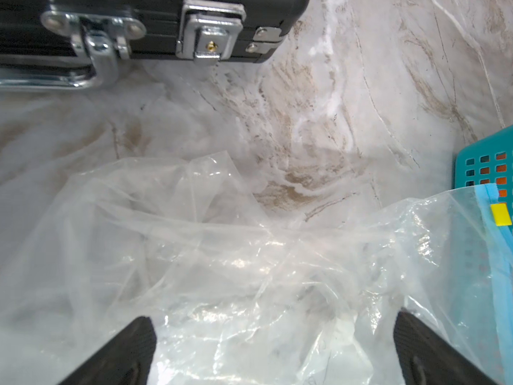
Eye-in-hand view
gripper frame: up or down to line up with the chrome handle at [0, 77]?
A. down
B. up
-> B
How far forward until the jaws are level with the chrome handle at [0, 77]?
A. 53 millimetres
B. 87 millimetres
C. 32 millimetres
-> A
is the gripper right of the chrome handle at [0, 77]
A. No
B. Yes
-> B
